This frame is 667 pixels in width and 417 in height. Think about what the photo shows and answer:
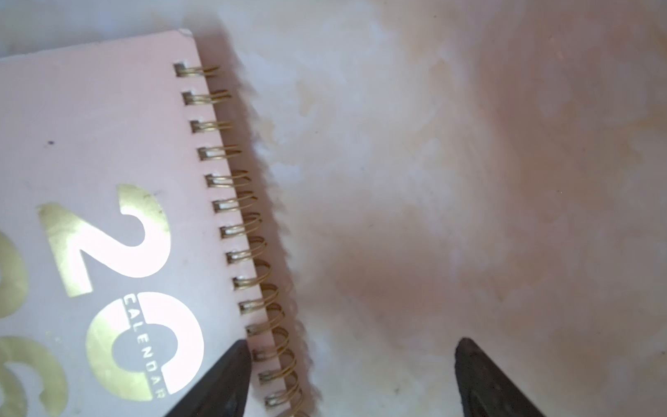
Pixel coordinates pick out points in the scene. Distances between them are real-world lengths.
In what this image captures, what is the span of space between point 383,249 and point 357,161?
0.115 ft

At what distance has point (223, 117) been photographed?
105 mm

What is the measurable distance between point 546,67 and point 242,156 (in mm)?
126

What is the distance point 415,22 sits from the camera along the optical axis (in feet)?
0.339

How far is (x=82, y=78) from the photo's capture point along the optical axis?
9.5cm

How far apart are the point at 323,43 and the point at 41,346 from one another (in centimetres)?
13.9

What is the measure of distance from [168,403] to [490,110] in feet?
0.533

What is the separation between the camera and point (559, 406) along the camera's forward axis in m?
0.125

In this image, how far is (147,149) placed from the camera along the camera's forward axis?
0.321ft

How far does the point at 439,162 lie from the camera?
0.362ft

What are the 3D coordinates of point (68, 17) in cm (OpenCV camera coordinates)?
(-9.1, -6.1, 9.9)

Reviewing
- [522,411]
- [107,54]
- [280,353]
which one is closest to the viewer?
[522,411]

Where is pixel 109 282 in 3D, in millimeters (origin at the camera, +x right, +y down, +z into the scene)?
(-77, 23, 101)

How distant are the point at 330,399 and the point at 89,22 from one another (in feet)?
0.529

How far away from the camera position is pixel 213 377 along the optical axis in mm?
80

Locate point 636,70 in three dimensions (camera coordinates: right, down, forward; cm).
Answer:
(12.9, -5.4, 10.8)

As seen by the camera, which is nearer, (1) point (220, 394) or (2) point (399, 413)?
(1) point (220, 394)

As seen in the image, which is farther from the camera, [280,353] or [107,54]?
[280,353]

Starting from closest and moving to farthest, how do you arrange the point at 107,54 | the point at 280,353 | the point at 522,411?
the point at 522,411
the point at 107,54
the point at 280,353

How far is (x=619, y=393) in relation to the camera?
12.5cm

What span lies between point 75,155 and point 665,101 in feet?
0.754

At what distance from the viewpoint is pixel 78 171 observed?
0.096 m

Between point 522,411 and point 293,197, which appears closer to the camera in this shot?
point 522,411
